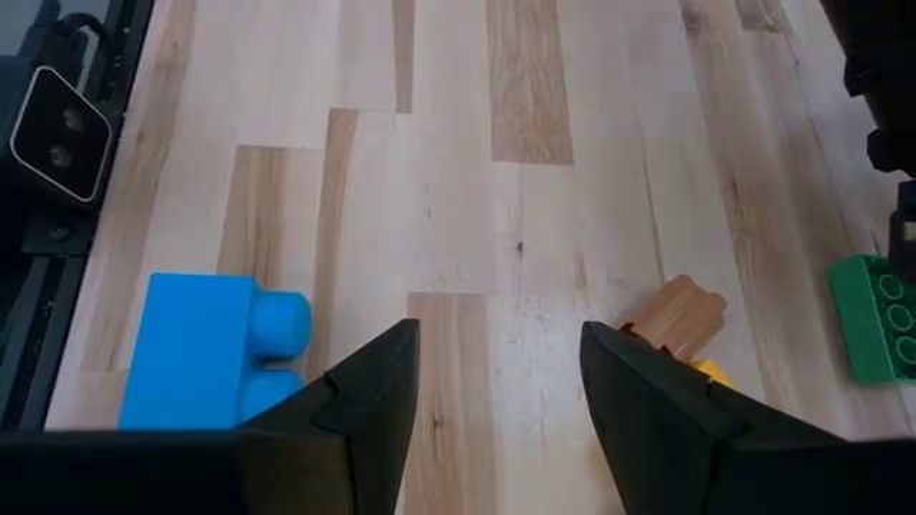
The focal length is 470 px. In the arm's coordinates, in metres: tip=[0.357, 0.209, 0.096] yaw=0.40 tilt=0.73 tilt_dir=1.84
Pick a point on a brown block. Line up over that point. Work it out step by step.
Brown block: at (679, 321)
Where the gripper would land: (452, 384)
Error right in the image ~ 0.098 m
Error up in the image ~ 0.026 m
Image right, in the arm's axes = (cos(yaw), sin(yaw)) = (cos(0.40), sin(0.40)) = (0.921, 0.389)
Image up, in the arm's axes = (-sin(yaw), cos(yaw)) = (-0.389, 0.921)
Move = error right * image right + error up * image up = 0.098 * (0.921, 0.389) + 0.026 * (-0.389, 0.921) = (0.080, 0.062) m
Target = tip + move = (0.357, 0.209) + (0.080, 0.062) = (0.437, 0.271) m
Distance to move = sqrt(0.080**2 + 0.062**2) = 0.101 m
Lined up already (within 0.02 m)? 0.101 >= 0.02, so no
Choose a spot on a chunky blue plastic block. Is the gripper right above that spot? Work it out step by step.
Chunky blue plastic block: at (221, 324)
Where the gripper would land: (452, 384)
Error right in the image ~ -0.092 m
Error up in the image ~ 0.017 m
Image right, in the arm's axes = (cos(yaw), sin(yaw)) = (cos(0.40), sin(0.40)) = (0.921, 0.389)
Image up, in the arm's axes = (-sin(yaw), cos(yaw)) = (-0.389, 0.921)
Move = error right * image right + error up * image up = -0.092 * (0.921, 0.389) + 0.017 * (-0.389, 0.921) = (-0.091, -0.020) m
Target = tip + move = (0.357, 0.209) + (-0.091, -0.020) = (0.266, 0.189) m
Distance to move = sqrt((-0.091)**2 + (-0.020)**2) = 0.093 m
Lined up (within 0.02 m)? 0.093 >= 0.02, so no
